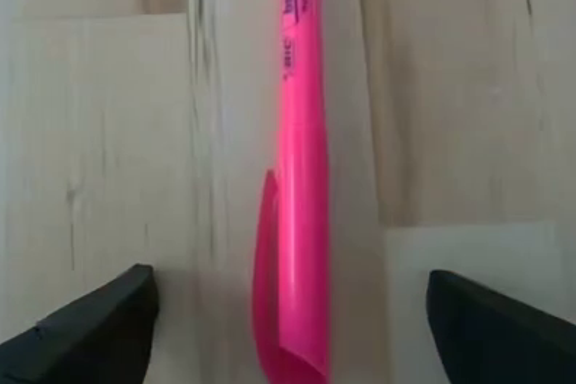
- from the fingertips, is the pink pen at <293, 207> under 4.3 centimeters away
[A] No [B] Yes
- [B]
